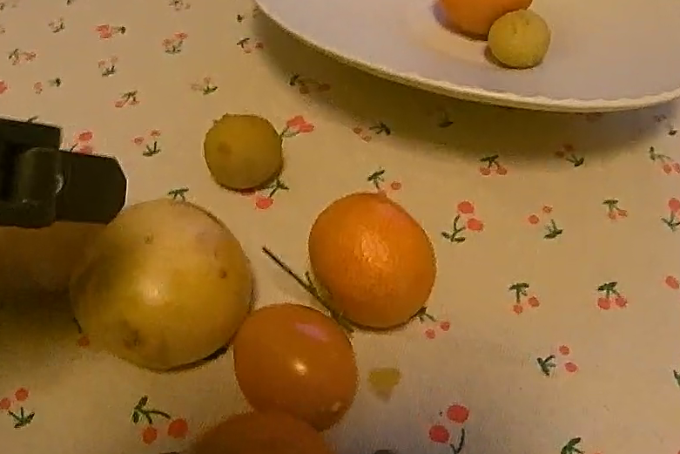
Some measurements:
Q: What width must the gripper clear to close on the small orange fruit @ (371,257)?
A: about 3.2 cm
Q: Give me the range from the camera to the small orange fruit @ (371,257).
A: about 17.1 cm
